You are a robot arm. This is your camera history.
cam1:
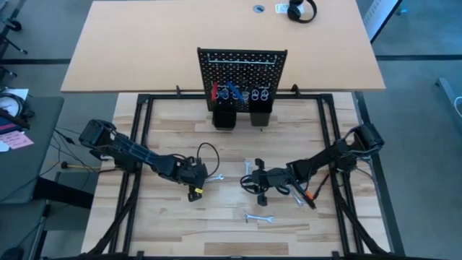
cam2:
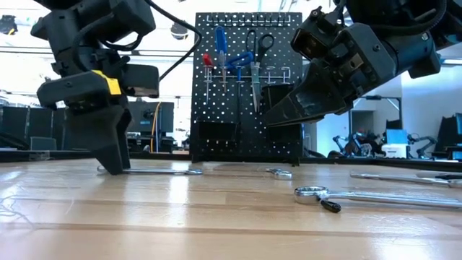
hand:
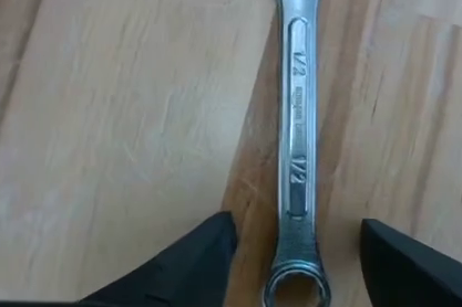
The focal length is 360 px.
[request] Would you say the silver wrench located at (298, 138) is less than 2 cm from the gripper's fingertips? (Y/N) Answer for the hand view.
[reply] N
